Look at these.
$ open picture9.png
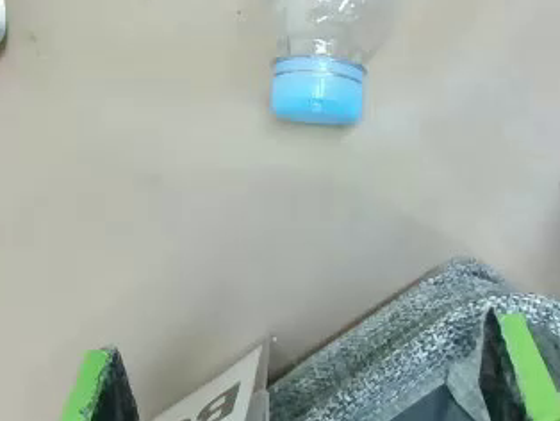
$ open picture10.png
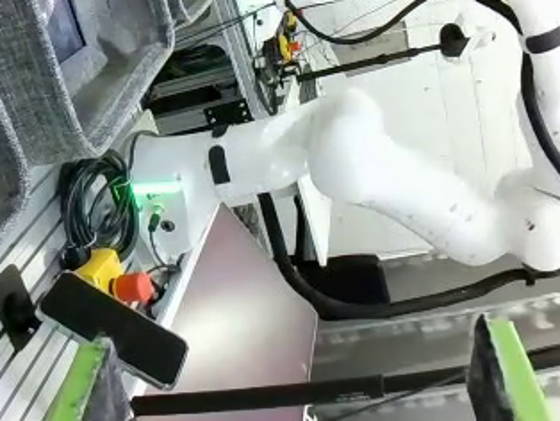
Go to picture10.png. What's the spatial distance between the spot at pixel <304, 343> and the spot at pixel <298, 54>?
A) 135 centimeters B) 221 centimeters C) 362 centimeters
A) 135 centimeters
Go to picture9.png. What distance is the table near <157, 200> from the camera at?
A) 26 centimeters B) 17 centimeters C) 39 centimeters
A) 26 centimeters
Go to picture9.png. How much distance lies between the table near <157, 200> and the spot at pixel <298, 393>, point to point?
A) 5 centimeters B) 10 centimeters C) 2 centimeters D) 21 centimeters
B) 10 centimeters
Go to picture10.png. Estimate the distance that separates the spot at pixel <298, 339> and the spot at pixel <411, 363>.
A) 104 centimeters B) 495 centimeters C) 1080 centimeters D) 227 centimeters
D) 227 centimeters
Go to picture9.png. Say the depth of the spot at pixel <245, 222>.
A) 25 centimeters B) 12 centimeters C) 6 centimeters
A) 25 centimeters
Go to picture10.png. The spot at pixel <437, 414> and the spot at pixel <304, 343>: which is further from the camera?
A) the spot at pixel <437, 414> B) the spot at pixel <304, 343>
A) the spot at pixel <437, 414>
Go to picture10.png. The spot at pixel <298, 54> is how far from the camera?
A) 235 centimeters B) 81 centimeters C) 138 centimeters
A) 235 centimeters
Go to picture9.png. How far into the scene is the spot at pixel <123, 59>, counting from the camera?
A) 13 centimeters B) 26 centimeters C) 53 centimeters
B) 26 centimeters
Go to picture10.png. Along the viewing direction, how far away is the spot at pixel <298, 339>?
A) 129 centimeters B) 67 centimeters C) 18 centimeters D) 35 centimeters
A) 129 centimeters
